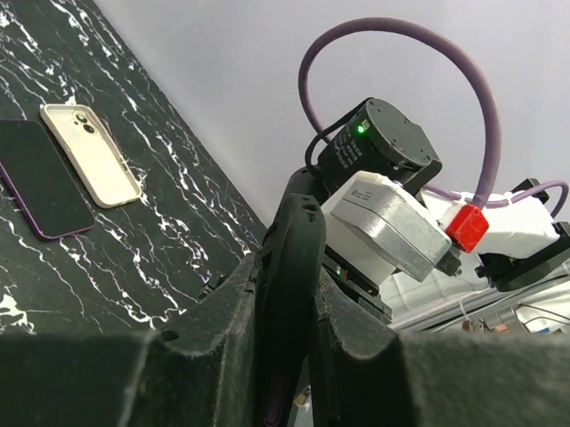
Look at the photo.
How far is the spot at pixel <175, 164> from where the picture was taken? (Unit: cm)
Approx. 66.3 centimeters
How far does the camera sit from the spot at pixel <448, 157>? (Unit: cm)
Approx. 71.4 centimeters
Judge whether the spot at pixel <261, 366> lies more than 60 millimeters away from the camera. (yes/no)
Yes
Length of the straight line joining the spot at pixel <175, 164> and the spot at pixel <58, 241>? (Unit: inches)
Approx. 11.1 inches
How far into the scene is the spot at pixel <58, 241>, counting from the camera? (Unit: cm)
Approx. 41.3 centimeters
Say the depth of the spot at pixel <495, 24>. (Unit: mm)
Approx. 615 millimeters
